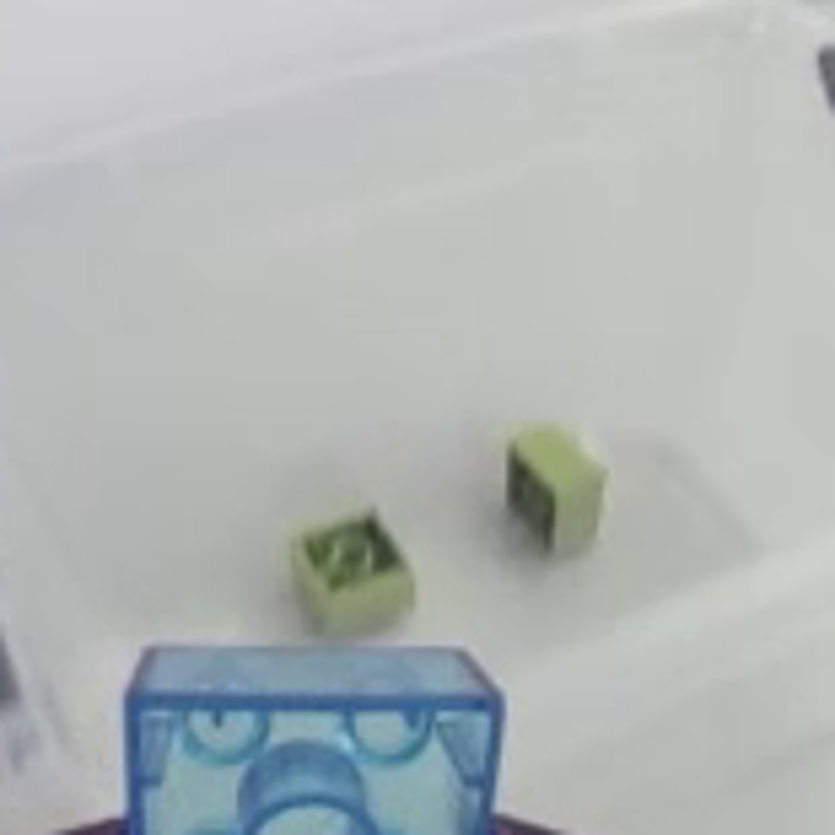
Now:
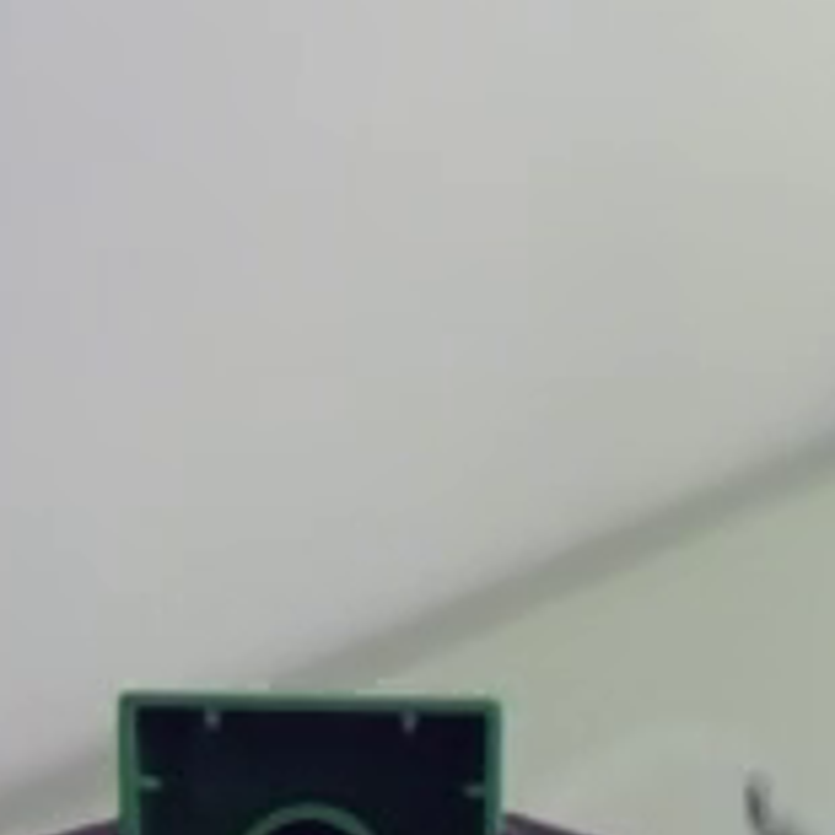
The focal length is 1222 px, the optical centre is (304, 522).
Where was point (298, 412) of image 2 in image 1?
out of view
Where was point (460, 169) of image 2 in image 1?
out of view
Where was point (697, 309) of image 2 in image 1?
out of view
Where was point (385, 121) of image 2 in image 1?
out of view
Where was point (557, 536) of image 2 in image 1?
out of view
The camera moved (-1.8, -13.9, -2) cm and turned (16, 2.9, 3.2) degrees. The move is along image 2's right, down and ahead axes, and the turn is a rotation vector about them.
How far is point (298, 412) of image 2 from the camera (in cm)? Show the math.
Same point in image 1: out of view, so can't triangulate
Depth by eye ≈ 60.0 cm
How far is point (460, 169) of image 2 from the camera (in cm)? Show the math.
Same point in image 1: out of view, so can't triangulate
Depth by eye ≈ 57.1 cm
